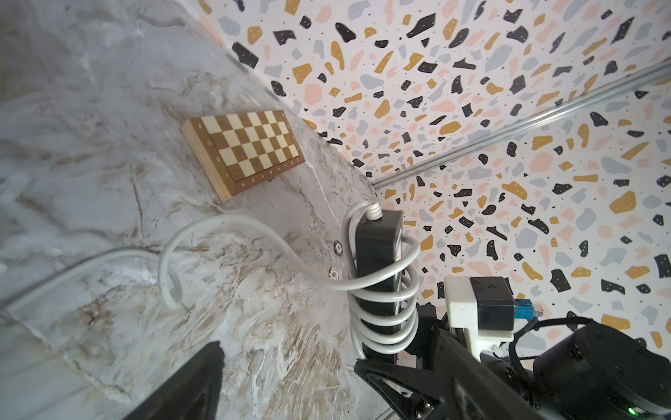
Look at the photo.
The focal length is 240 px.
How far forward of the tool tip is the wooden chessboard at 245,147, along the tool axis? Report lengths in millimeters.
369
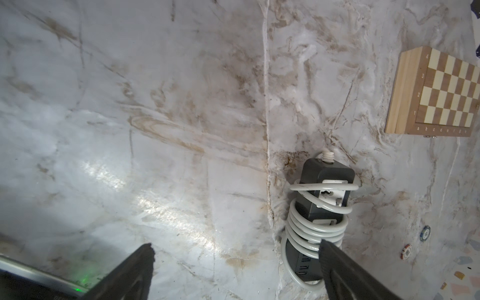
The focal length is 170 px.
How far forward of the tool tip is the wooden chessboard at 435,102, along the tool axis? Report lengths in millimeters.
232
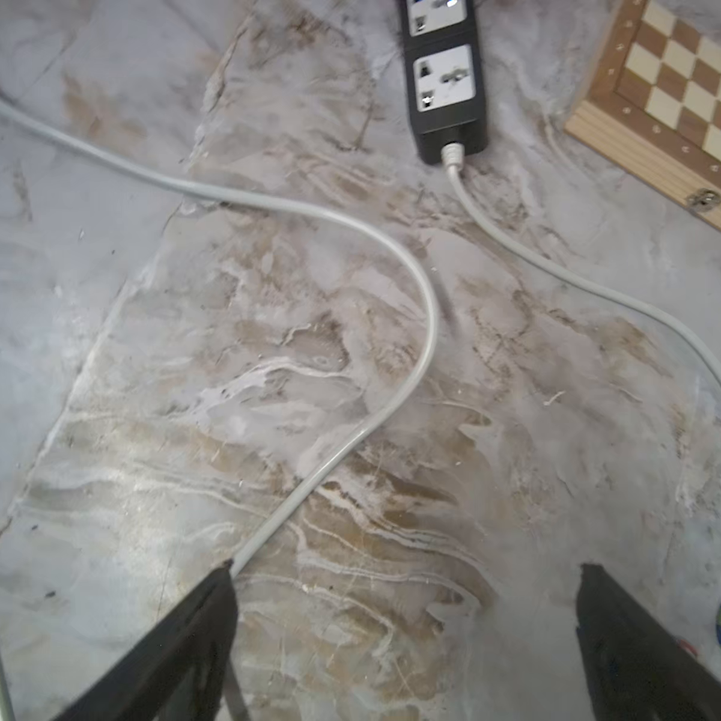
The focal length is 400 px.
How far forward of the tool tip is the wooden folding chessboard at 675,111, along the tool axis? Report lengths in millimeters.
279
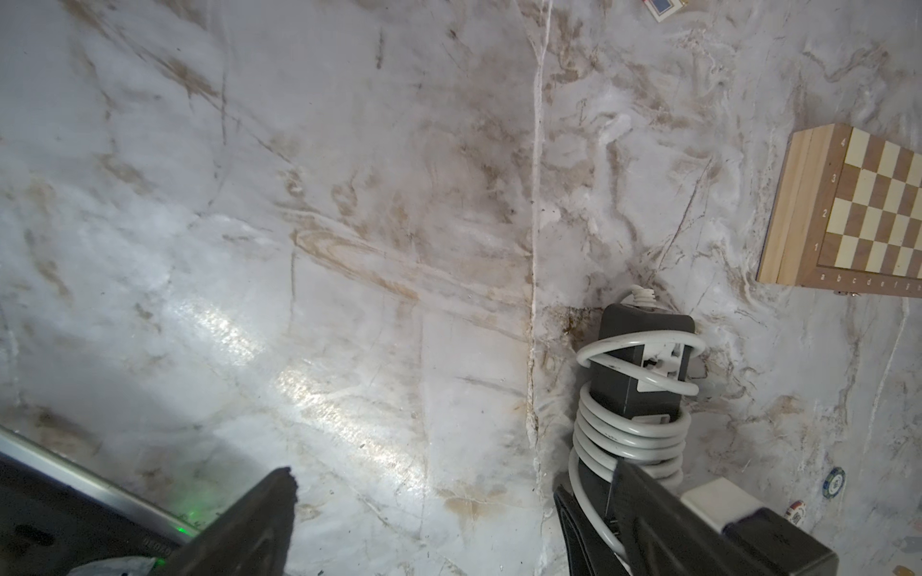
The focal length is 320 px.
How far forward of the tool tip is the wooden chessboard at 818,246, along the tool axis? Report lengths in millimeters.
200
